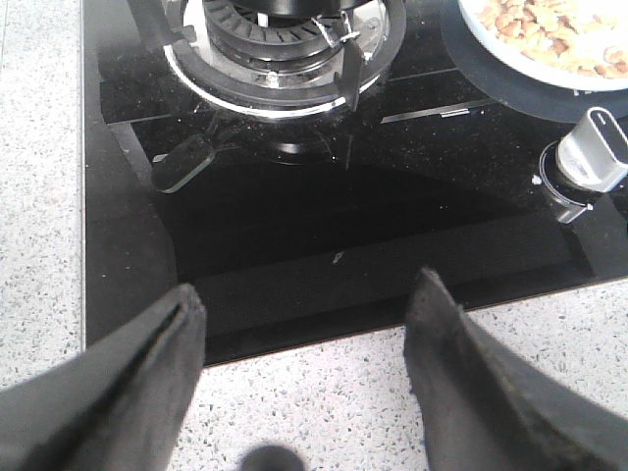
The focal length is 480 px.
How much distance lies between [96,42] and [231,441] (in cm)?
30.0

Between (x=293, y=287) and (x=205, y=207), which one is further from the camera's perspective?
(x=205, y=207)

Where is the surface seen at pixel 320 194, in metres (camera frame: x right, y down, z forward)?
(0.004, -0.012, 0.309)

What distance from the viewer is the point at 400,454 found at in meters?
0.245

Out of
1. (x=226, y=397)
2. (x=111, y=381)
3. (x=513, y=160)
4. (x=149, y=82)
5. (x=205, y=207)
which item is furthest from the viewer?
(x=149, y=82)

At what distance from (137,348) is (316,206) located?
0.227 m

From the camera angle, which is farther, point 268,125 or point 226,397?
point 268,125

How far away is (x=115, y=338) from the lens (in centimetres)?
8.5

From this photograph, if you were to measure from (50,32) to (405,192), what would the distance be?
297 millimetres

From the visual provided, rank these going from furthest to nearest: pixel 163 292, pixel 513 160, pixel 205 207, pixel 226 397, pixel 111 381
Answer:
pixel 513 160 > pixel 205 207 > pixel 163 292 > pixel 226 397 > pixel 111 381

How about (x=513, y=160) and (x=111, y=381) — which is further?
(x=513, y=160)

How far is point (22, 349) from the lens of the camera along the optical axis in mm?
263

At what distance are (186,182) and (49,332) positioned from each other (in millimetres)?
115

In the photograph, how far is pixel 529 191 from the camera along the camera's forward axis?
31.4cm

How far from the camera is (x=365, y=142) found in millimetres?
329

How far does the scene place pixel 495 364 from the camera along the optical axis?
8.0 cm

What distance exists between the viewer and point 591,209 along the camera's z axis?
309 mm

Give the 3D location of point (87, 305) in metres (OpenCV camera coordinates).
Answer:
(-0.128, 0.052, 0.273)

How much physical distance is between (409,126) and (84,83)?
234 millimetres

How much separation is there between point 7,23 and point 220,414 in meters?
0.341

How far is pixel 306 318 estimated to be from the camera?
0.893 feet

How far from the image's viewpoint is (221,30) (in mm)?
327

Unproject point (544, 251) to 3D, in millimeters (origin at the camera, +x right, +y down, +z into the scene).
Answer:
(140, 23, 295)
